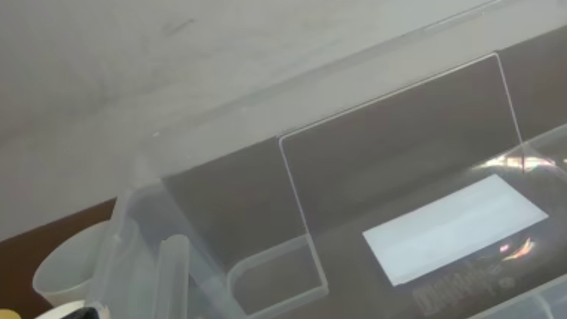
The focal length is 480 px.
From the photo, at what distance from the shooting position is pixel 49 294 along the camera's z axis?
33.5 centimetres

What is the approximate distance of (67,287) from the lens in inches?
13.94

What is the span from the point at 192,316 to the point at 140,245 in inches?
2.05

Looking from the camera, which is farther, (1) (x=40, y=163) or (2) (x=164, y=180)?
(1) (x=40, y=163)

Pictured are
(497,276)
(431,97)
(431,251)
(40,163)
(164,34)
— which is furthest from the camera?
(40,163)

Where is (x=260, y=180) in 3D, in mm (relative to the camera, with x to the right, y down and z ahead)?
(-17, 16, 389)

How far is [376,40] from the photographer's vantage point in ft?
1.950

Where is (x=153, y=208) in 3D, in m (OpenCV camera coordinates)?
(-0.082, 0.031, 0.321)

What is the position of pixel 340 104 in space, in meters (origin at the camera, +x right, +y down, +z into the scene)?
(0.045, -0.043, 0.373)

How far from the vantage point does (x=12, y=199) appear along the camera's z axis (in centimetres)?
63.9

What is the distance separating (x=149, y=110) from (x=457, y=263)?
1.376 feet

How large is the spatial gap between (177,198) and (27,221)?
0.378m

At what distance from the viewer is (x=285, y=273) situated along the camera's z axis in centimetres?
38.8

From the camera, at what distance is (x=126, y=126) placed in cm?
61.2

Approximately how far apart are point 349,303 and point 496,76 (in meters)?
0.218

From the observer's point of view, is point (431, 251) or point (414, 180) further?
point (414, 180)

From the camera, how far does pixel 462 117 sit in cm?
39.0

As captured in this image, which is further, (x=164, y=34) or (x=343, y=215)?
(x=164, y=34)

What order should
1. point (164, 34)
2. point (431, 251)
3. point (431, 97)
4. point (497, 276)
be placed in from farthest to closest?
point (164, 34) > point (431, 97) > point (431, 251) > point (497, 276)

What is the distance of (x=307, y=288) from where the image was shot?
1.195ft

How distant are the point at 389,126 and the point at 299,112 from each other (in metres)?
0.075

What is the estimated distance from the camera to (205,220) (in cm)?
39.1

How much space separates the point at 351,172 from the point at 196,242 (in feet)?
0.435
